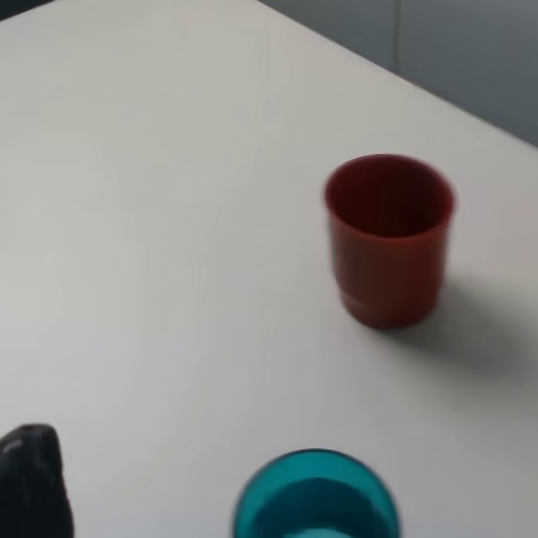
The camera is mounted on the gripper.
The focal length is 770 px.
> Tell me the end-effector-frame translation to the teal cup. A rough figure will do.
0 inches left, 7 inches down and 7 inches forward, relative to the hand.
